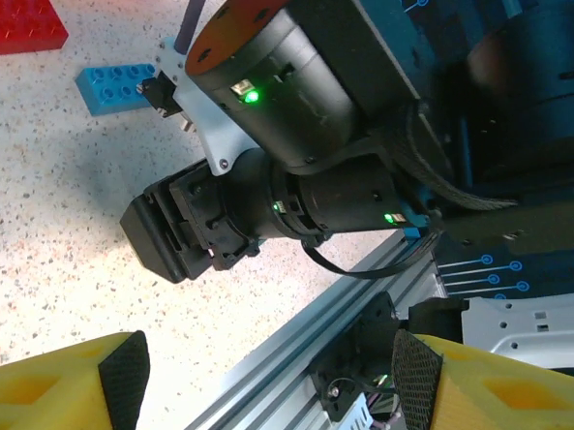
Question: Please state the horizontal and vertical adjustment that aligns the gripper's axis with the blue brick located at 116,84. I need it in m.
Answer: left: 0.124 m, up: 0.029 m

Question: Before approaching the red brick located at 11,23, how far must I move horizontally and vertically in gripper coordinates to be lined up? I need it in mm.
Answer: left: 176 mm, up: 73 mm

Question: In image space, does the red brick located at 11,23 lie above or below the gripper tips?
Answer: above

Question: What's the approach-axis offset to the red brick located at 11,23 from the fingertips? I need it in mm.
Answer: 210 mm

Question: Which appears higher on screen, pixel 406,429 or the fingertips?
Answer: the fingertips

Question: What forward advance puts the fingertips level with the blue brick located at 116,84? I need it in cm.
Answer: 24.1 cm

